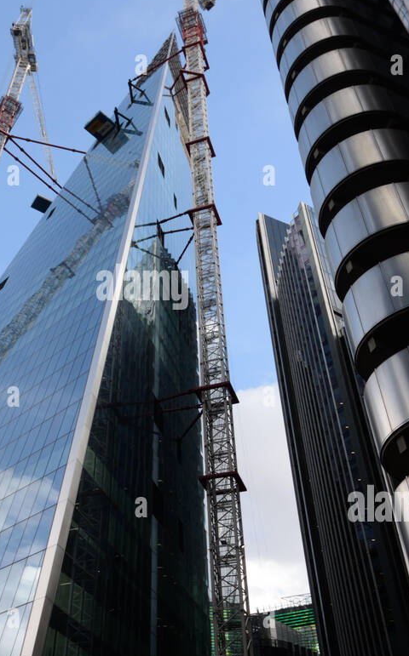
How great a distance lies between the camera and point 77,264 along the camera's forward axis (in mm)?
55499

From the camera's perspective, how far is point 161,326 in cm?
6220

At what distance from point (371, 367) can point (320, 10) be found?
20651 mm

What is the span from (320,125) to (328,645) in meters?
60.4

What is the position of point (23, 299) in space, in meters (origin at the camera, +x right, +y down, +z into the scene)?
(-17.37, -2.77, 60.91)

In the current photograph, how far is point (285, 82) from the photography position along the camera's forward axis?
117 ft

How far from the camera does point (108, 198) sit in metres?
62.6

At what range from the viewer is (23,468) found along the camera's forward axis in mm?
35728

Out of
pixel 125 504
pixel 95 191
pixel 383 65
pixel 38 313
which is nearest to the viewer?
pixel 383 65

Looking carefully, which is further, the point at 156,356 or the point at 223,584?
the point at 156,356

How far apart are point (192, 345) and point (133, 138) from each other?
24.6 metres

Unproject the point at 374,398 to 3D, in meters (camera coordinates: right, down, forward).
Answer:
(5.95, 2.50, 23.71)

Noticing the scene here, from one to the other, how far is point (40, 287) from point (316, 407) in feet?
112

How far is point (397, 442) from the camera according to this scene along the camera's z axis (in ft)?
72.5

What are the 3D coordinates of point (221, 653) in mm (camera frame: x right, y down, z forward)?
(1063, 21238, 42655)

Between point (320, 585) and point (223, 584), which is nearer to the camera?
point (223, 584)

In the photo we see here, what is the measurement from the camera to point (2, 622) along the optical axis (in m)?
27.6

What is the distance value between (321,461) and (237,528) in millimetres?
25059

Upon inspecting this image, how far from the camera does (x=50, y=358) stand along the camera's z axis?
1751 inches

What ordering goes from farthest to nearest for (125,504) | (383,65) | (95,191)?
(95,191) > (125,504) > (383,65)

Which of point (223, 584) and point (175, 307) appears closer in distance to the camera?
point (223, 584)

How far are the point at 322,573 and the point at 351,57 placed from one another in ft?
202

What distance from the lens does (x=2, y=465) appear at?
3826 centimetres
